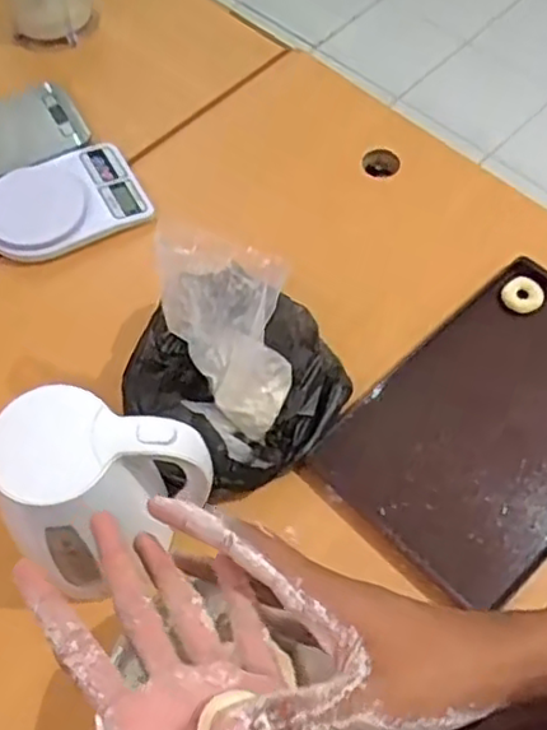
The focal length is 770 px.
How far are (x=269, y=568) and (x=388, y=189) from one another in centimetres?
75.1

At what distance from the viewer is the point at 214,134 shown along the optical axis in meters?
1.02

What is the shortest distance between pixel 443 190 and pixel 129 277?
408 millimetres

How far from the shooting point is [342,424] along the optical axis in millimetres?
840

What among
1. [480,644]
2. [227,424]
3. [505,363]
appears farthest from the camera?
[505,363]

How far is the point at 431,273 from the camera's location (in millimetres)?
1037

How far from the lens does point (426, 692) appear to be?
1.033ft

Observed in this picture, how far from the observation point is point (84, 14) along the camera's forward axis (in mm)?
1097

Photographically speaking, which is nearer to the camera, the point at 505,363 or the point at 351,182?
the point at 505,363

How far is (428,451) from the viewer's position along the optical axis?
0.84 meters

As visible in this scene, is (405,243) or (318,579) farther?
(405,243)

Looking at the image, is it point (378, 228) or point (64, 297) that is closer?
point (64, 297)

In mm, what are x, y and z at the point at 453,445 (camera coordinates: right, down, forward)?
(195, 88, 850)

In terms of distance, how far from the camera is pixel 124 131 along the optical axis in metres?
1.10

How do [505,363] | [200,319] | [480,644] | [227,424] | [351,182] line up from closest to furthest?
[480,644] < [200,319] < [227,424] < [505,363] < [351,182]

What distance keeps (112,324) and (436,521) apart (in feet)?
1.43

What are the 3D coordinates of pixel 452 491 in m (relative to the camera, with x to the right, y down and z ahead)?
(0.183, 0.130, 0.799)

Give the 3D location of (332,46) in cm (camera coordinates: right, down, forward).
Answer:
(16.0, -86.8, 217.1)

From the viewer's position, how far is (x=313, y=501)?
2.622 feet

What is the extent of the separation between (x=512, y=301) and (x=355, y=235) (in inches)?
8.99

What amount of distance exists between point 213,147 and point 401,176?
24.5 cm

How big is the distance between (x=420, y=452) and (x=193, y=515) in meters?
0.52

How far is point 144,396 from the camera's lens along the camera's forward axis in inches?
31.17
